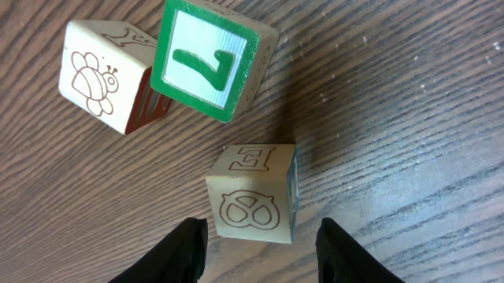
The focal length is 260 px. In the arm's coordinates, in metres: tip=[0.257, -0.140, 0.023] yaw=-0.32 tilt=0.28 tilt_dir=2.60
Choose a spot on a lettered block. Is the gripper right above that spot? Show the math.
Lettered block: pixel (253, 175)
Spot straight below the gripper: (250, 231)
Gap right in the image ≈ 0.000 m
Gap up in the image ≈ 0.023 m
Image right, in the arm's axes = (cos(yaw), sin(yaw)) = (cos(-0.32), sin(-0.32)) = (0.949, -0.315)
Image up, in the arm's axes = (-sin(yaw), cos(yaw)) = (0.315, 0.949)
Move = gap right × image right + gap up × image up = 0.000 × (0.949, -0.315) + 0.023 × (0.315, 0.949) = (0.007, 0.022) m
New position = tip + move = (0.257, -0.140) + (0.007, 0.022) = (0.264, -0.118) m
Distance to move = √(0.007² + 0.022²) = 0.023 m
Lined up (within 0.02 m)? 0.023 ≥ 0.02, so no
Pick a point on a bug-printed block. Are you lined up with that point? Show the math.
Bug-printed block: pixel (109, 49)
Spot straight below the gripper: (250, 231)
Gap right in the image ≈ -0.049 m
Gap up in the image ≈ 0.064 m
Image right, in the arm's axes = (cos(yaw), sin(yaw)) = (cos(-0.32), sin(-0.32)) = (0.949, -0.315)
Image up, in the arm's axes = (-sin(yaw), cos(yaw)) = (0.315, 0.949)
Move = gap right × image right + gap up × image up = -0.049 × (0.949, -0.315) + 0.064 × (0.315, 0.949) = (-0.026, 0.076) m
New position = tip + move = (0.257, -0.140) + (-0.026, 0.076) = (0.231, -0.064) m
Distance to move = √((-0.026)² + 0.076²) = 0.080 m
Lined up (within 0.02 m)? 0.080 ≥ 0.02, so no
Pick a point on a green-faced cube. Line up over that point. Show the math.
Green-faced cube: pixel (216, 44)
Spot straight below the gripper: (250, 231)
Gap right in the image ≈ -0.010 m
Gap up in the image ≈ 0.066 m
Image right, in the arm's axes = (cos(yaw), sin(yaw)) = (cos(-0.32), sin(-0.32)) = (0.949, -0.315)
Image up, in the arm's axes = (-sin(yaw), cos(yaw)) = (0.315, 0.949)
Move = gap right × image right + gap up × image up = -0.010 × (0.949, -0.315) + 0.066 × (0.315, 0.949) = (0.011, 0.066) m
New position = tip + move = (0.257, -0.140) + (0.011, 0.066) = (0.268, -0.074) m
Distance to move = √(0.011² + 0.066²) = 0.067 m
Lined up to begin with (within 0.02 m)? 0.067 ≥ 0.02, so no
